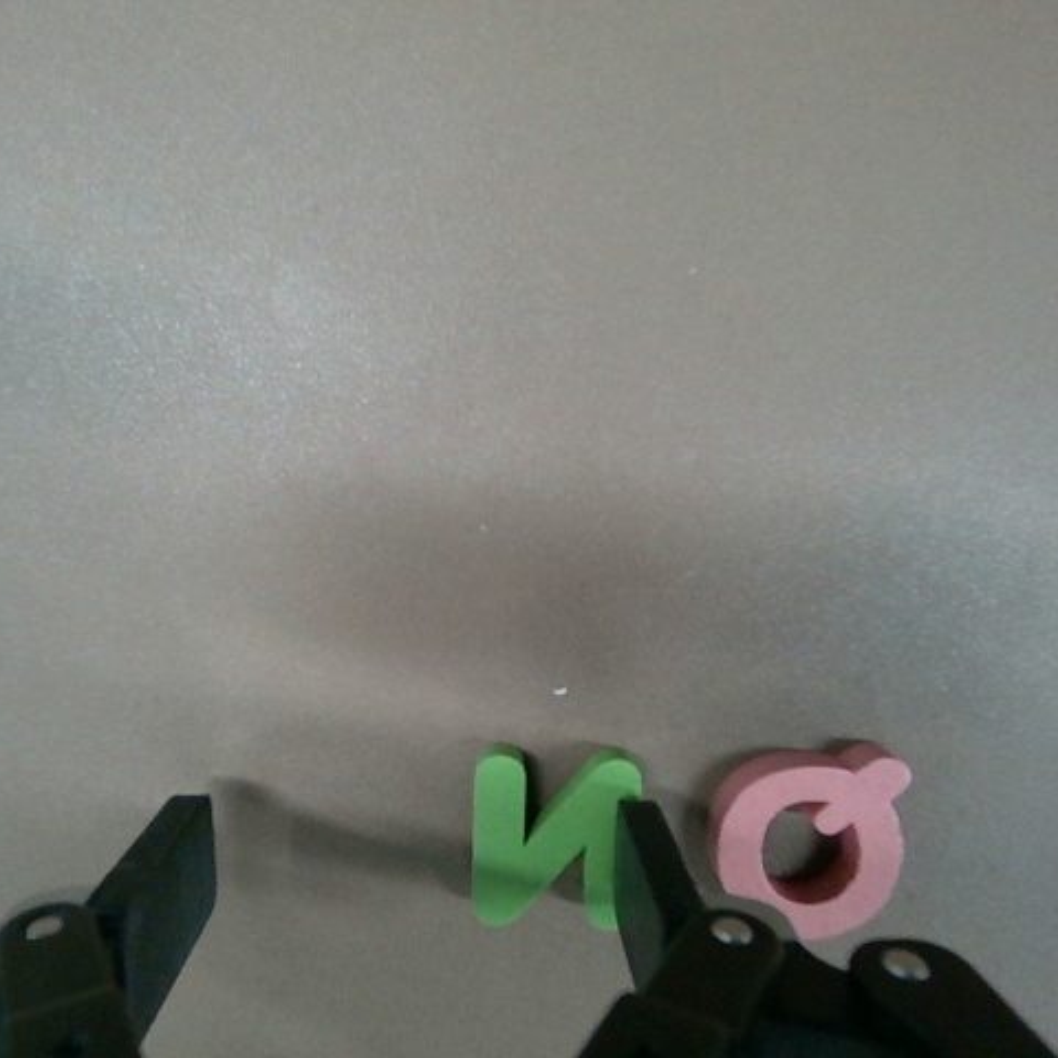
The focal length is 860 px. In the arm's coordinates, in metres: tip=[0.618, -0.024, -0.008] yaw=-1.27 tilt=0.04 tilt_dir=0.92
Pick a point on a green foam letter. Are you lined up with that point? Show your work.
Green foam letter: at (547, 834)
Going straight down, the gripper lands at: (411, 861)
Error right in the picture ≈ 0.025 m
Error up in the picture ≈ 0.009 m
Picture right, in the arm's axes = (cos(yaw), sin(yaw)) = (cos(-1.27), sin(-1.27)) = (0.296, -0.955)
Picture up, in the arm's axes = (-sin(yaw), cos(yaw)) = (0.955, 0.296)
Move = error right × picture right + error up × picture up = 0.025 × (0.296, -0.955) + 0.009 × (0.955, 0.296) = (0.016, -0.021) m
Target = tip + move = (0.618, -0.024) + (0.016, -0.021) = (0.634, -0.045) m
Distance to move = √(0.016² + (-0.021)²) = 0.026 m
Lined up (within 0.02 m)? 0.026 ≥ 0.02, so no
